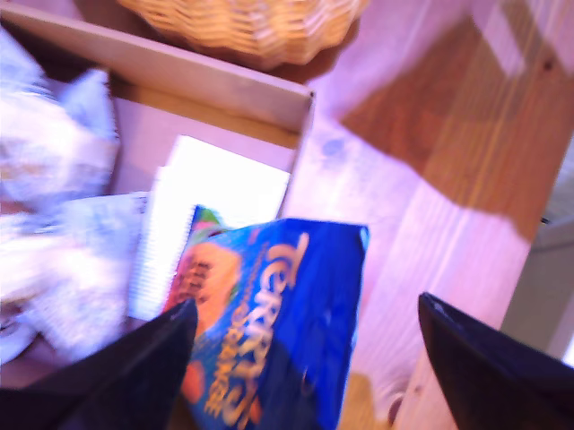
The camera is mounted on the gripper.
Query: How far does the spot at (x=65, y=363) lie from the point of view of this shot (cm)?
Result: Somewhere near 24.2 cm.
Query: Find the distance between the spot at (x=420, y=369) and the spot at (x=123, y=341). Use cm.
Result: It comes to 21.8 cm.
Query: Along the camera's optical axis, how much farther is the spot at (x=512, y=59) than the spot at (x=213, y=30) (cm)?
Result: It's 6.5 cm deeper.
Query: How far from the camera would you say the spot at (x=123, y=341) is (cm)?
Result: Somewhere near 10.0 cm.
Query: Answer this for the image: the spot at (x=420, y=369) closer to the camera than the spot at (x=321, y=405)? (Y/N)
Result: N
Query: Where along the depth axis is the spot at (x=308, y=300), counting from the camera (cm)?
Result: Close to 16.5 cm.
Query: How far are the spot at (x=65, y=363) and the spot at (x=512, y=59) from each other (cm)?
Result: Just about 35.7 cm.
